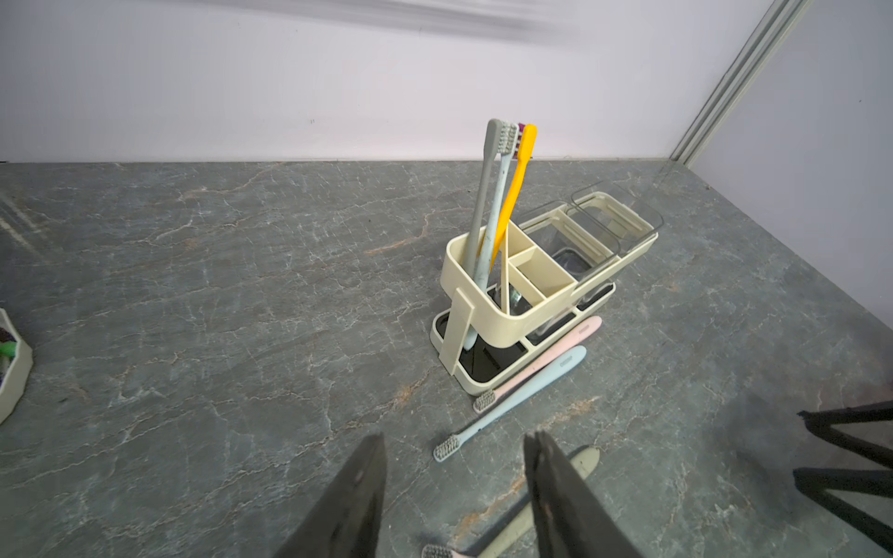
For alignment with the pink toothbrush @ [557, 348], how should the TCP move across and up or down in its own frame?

Right by 11.0 cm and down by 12.0 cm

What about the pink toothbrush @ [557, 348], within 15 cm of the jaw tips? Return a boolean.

False

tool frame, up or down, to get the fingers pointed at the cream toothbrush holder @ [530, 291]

Down

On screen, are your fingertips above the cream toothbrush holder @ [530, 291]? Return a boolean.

False

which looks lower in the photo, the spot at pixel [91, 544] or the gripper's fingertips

The spot at pixel [91, 544]

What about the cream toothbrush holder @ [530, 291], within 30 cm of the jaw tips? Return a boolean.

True

